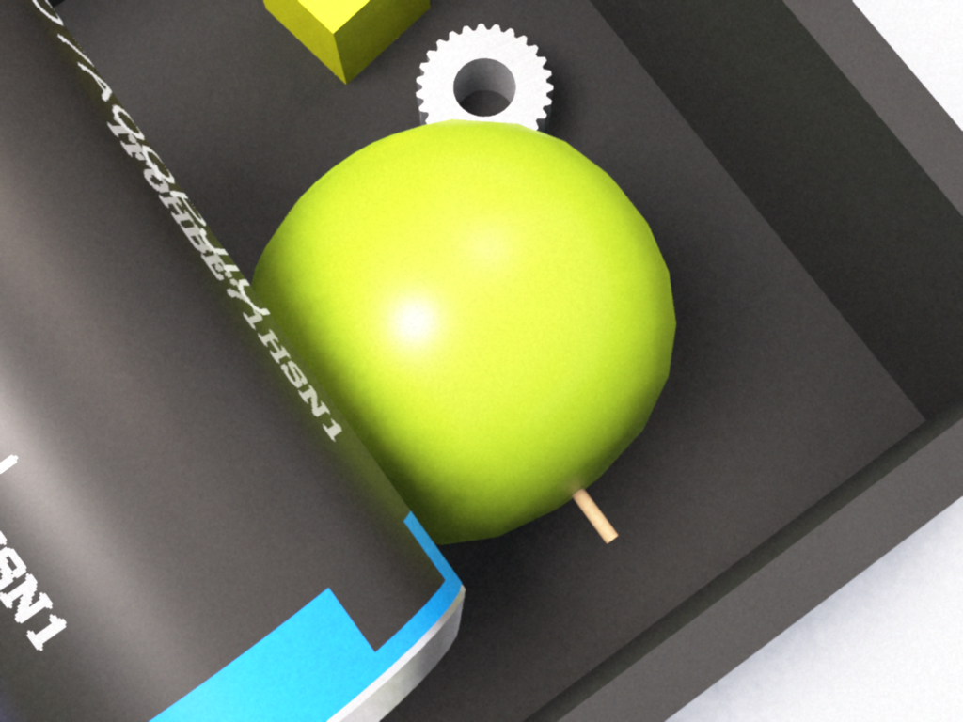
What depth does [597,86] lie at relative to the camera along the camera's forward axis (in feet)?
0.991

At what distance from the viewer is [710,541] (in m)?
0.281

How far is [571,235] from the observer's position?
0.726 feet

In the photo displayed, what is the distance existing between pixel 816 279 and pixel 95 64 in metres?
0.160

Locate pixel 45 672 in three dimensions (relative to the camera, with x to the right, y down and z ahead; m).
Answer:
(-0.054, 0.039, 0.174)

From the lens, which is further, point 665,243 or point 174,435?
point 665,243

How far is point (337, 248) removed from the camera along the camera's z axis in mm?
221

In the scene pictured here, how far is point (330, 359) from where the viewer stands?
0.720ft

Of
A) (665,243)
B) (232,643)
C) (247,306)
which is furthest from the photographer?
(665,243)

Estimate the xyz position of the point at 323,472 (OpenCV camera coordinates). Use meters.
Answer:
(-0.021, 0.015, 0.188)

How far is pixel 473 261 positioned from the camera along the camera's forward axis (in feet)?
0.705

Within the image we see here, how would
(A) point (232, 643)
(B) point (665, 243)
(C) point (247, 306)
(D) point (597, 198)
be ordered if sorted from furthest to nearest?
(B) point (665, 243) > (D) point (597, 198) > (C) point (247, 306) > (A) point (232, 643)

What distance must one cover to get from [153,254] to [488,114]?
13.0 cm

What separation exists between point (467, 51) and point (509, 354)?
9.5cm

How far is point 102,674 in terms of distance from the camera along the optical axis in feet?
0.566

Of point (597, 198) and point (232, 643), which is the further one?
point (597, 198)

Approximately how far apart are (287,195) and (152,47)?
45 millimetres

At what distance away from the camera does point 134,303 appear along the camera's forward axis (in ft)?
0.591

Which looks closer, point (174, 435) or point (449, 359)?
point (174, 435)

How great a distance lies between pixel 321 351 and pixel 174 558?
0.180 feet

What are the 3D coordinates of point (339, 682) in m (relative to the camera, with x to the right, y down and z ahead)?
(-0.018, 0.040, 0.177)

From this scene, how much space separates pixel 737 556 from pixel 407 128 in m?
0.113

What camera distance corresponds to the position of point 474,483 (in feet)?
0.733
